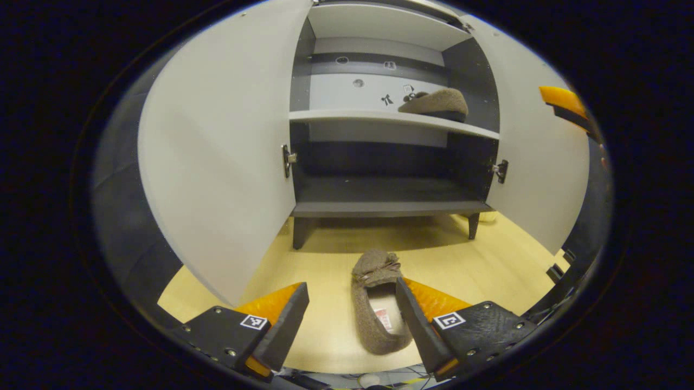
(1) Along the viewing direction, how far away is the floor located at (488, 265)?
A) 11.7 inches
B) 5.7 inches
C) 2.8 inches
Solution: A
(2) Estimate how far from the lens the point at (371, 169) is.
A) 15.4 inches
B) 22.2 inches
Solution: B
(3) The shoe cabinet located at (379, 195) is how far from the camera?
A) 15.1 inches
B) 3.8 inches
C) 9.5 inches
D) 6.0 inches
Solution: A
